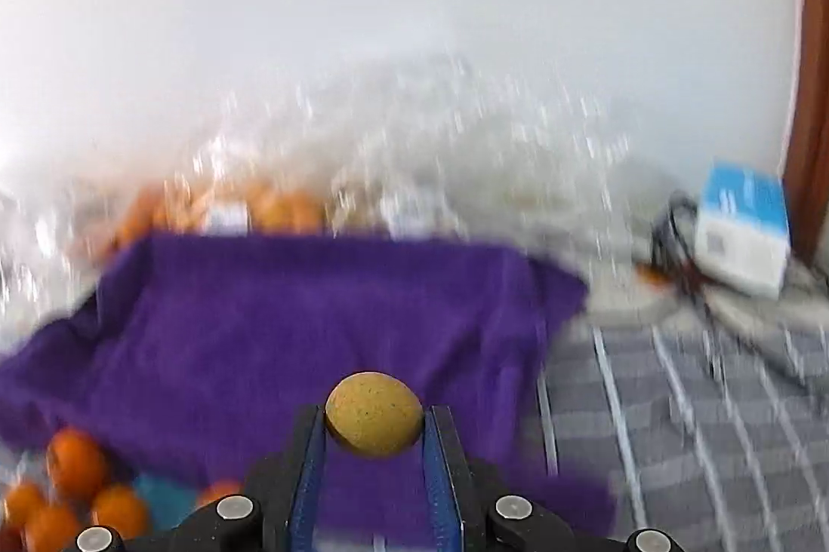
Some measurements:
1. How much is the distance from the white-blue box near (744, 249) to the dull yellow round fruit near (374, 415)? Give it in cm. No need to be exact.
Straight line: 36 cm.
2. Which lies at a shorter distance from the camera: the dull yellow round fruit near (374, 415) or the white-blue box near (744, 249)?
It looks like the dull yellow round fruit is nearer.
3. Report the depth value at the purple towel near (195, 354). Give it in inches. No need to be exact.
I'd estimate 12 in.
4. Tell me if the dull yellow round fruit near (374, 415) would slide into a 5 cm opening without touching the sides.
yes
